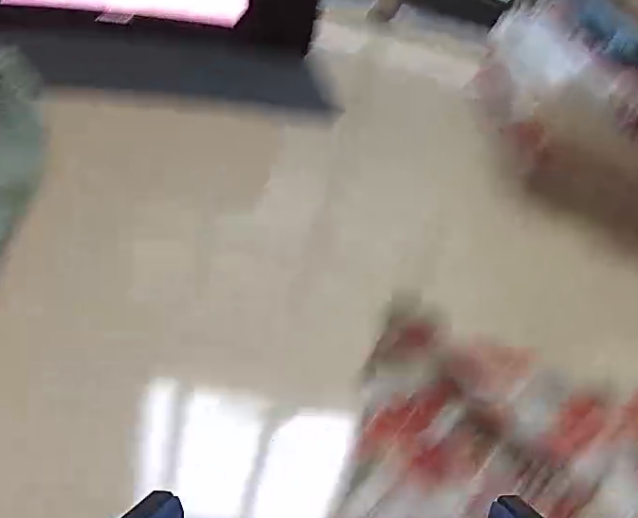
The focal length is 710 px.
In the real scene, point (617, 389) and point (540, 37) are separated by 0.288 m, point to point.
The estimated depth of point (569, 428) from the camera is 0.261 m.
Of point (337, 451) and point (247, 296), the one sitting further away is point (247, 296).
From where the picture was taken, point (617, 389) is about 0.291 m away.
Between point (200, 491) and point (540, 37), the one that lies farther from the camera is point (540, 37).
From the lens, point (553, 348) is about 0.304 m away.
